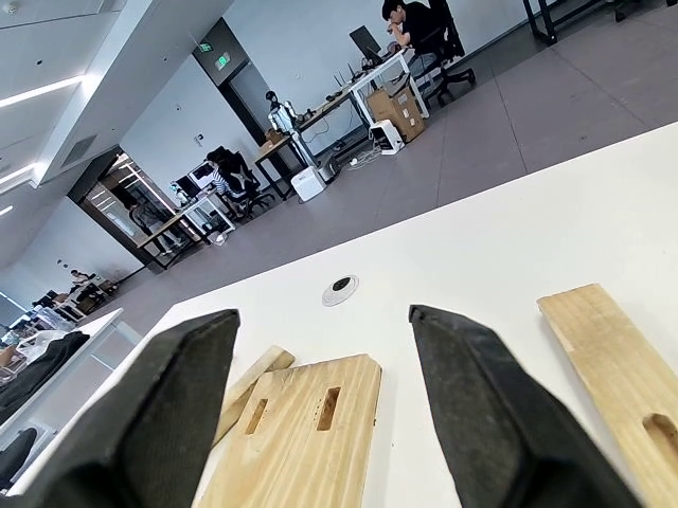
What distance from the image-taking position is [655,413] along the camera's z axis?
149 mm

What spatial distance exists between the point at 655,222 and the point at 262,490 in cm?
36.2

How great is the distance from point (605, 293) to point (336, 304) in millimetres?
282

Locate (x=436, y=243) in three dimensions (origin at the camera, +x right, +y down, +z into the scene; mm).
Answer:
(128, -47, 395)

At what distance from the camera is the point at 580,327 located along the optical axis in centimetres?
20.4

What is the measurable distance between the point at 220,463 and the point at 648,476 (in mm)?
283

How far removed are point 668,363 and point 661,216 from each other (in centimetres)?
14.0

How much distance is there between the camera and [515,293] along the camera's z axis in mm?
276

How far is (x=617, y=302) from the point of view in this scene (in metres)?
0.22

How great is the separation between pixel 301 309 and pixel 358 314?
0.404 feet

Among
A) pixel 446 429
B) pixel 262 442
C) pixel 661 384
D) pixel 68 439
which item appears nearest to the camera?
pixel 68 439

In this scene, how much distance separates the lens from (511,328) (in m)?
0.25

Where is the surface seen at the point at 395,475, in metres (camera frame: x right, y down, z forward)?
(0.042, 0.129, 0.215)

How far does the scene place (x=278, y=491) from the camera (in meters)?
0.23

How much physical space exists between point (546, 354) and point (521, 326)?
3.0cm

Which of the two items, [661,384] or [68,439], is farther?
[661,384]

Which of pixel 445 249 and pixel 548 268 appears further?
pixel 445 249

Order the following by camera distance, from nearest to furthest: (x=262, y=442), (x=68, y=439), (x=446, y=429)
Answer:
(x=68, y=439), (x=446, y=429), (x=262, y=442)

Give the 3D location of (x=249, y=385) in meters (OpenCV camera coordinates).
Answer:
(-0.096, 0.119, 0.369)

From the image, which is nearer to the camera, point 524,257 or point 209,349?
point 209,349

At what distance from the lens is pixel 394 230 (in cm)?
48.2

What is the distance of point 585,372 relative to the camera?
18.2 cm

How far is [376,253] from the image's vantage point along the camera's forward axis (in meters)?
0.46
